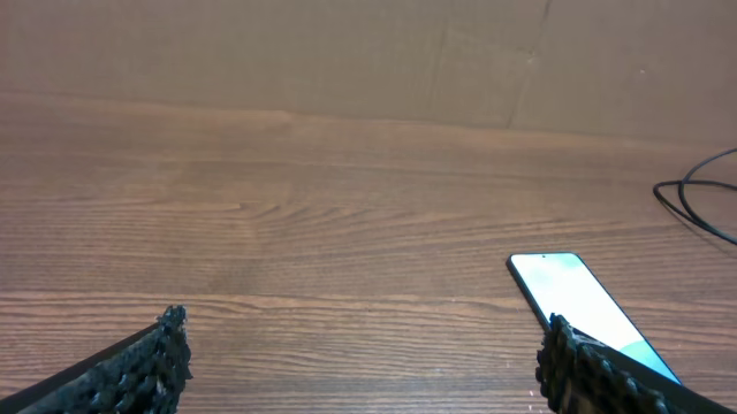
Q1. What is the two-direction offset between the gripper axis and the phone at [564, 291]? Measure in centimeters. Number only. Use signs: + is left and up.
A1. -17.4, -14.0

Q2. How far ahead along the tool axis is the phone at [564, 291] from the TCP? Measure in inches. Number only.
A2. 7.6

